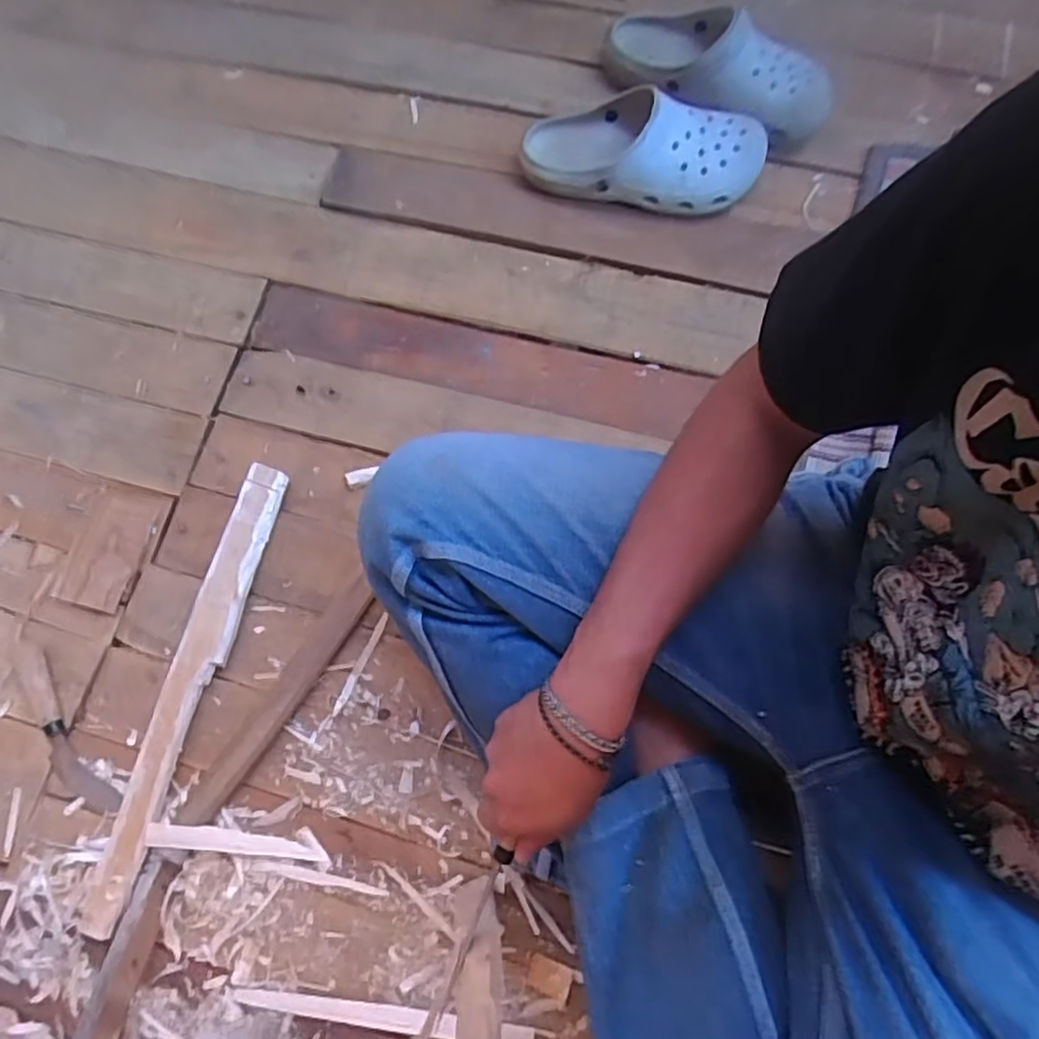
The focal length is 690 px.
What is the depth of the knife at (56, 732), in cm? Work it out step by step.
Opposite edges: (14, 643), (108, 813)
Actual size across the view ≈ 18.7 cm
Apparent size = sqrt((108 - 14)^2 + (813 - 643)^2) = 194 px
Depth = focal length * actual size / apparent size = 690 * 18.7 / 194 = 66.5 cm
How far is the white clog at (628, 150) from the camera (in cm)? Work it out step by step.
Opposite edges: (526, 131), (762, 172)
Actual size across the view ≈ 27.1 cm
Apparent size = sqrt((762 - 526)^2 + (172 - 131)^2) = 240 px
Depth = focal length * actual size / apparent size = 690 * 27.1 / 240 = 77.9 cm
